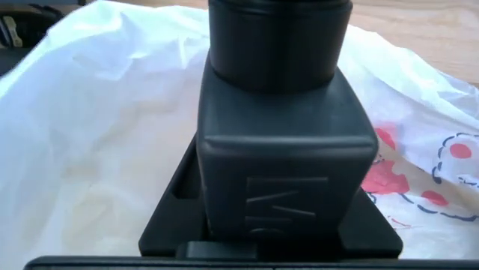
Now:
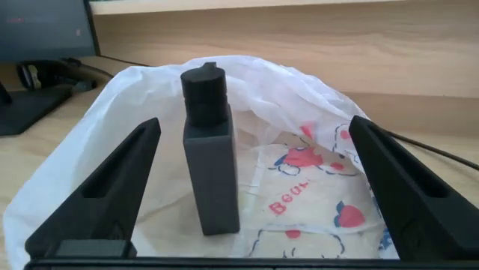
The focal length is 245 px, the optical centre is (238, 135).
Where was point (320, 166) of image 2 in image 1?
[407, 196]
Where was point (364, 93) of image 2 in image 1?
hidden
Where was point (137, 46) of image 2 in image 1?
out of view
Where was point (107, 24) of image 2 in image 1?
out of view
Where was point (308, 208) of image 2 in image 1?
out of view
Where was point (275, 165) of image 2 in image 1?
hidden
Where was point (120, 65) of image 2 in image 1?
hidden
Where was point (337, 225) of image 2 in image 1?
out of view
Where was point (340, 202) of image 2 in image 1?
out of view
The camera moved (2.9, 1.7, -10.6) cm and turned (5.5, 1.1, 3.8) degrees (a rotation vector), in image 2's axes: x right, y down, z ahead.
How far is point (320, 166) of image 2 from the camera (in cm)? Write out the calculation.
Same point in image 1: (407, 196)
Lens distortion: small
With the camera's turn undone = (407, 196) rotated by (-5.5, -1.1, -3.8) degrees = (409, 209)
Shift in x = 409 - 320 = 89 px
Pixels from centre = 409 - 238 = 171 px
Depth = (focal length * move right - pixels from centre * move ahead) / shift = (245 * 2.9 - 171 * (-10.6)) / 89 = (710.5 - (-1812.6)) / 89 = 2523.1 / 89 = 28.3 cm
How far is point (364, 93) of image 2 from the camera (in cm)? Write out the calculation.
Same point in image 1: hidden, so can't triangulate
Estimated depth ~ 44.5 cm
